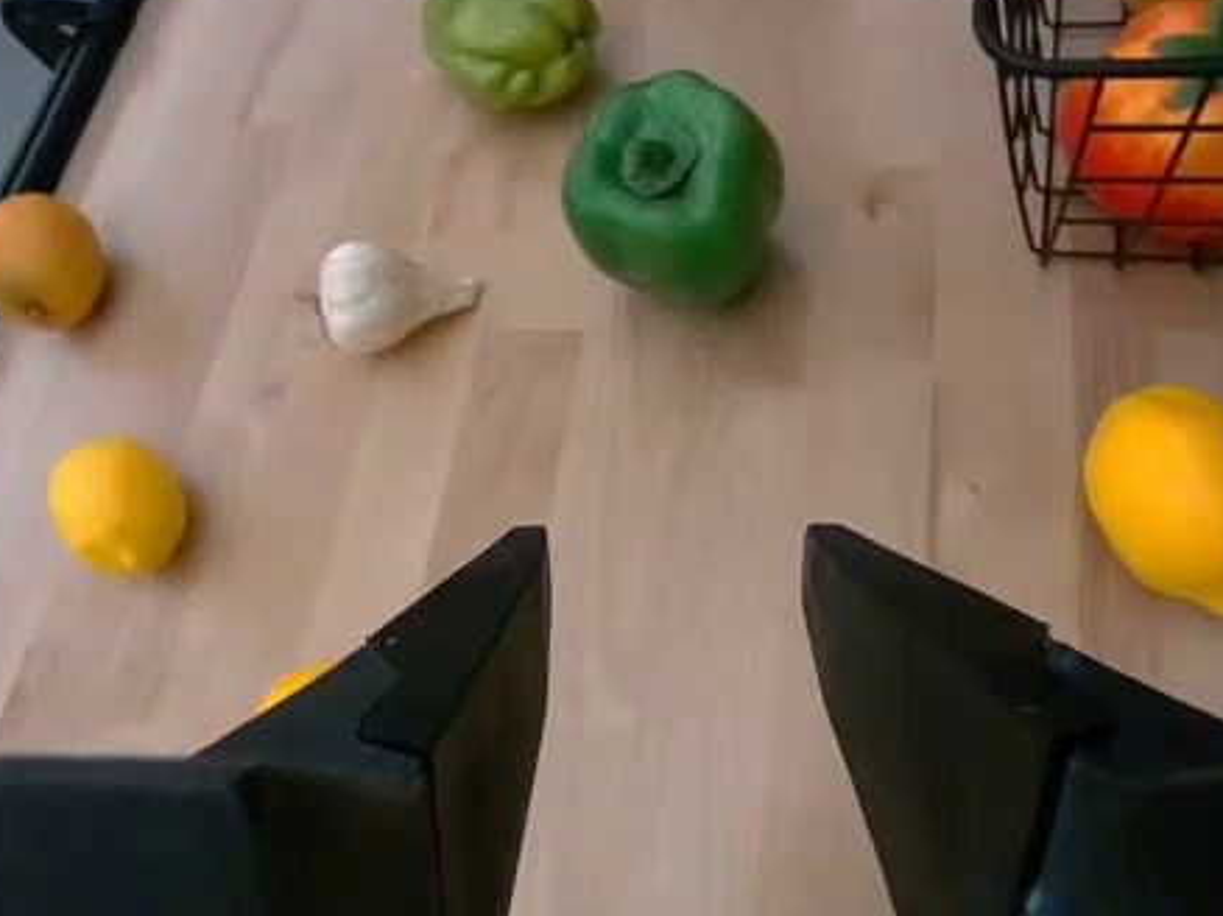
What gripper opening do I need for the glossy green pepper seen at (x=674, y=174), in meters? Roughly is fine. 0.08 meters
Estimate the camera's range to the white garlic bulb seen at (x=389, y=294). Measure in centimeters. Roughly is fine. 38 centimeters
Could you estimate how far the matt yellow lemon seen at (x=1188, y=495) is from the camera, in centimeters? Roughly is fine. 25 centimeters
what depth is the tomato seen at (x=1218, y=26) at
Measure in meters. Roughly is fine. 0.28 meters
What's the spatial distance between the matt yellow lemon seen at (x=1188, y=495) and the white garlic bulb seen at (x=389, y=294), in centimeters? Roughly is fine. 29 centimeters
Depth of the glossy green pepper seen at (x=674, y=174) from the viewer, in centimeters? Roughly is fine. 31 centimeters
